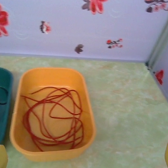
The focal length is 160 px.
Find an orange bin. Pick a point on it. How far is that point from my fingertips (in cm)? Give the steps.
Where the fingertips would meet: at (85, 151), depth ≈ 9.3 cm
Orange bin: at (88, 109), depth ≈ 36.6 cm
Forward = object depth - fingertip depth = 36.6 - 9.3 = 27.3 cm
Right of the fingertips ≈ 1.0 cm
Down from the fingertips ≈ 1.0 cm
Straight-line distance = √(forward² + right² + down²) = √(27.3² + 1.0² + 1.0²) = 27.3 cm
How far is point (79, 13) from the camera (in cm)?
52.9
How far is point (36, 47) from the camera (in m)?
0.59
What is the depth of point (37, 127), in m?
0.37
